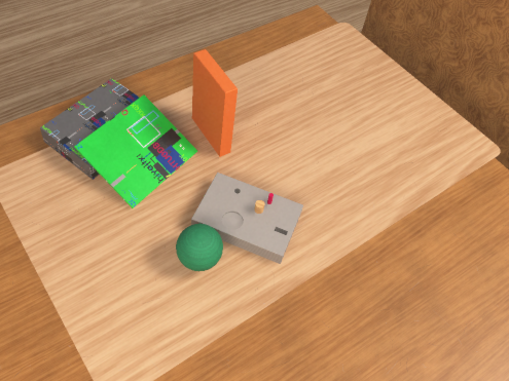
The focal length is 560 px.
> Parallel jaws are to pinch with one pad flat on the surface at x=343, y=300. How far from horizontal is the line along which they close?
90 degrees.
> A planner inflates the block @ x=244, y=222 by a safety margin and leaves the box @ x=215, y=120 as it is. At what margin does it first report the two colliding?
4.2 cm.
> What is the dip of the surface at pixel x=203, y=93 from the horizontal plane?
90 degrees.
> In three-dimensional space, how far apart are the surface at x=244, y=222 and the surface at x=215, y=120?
14.6 cm.
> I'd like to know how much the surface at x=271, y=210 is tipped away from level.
0 degrees.
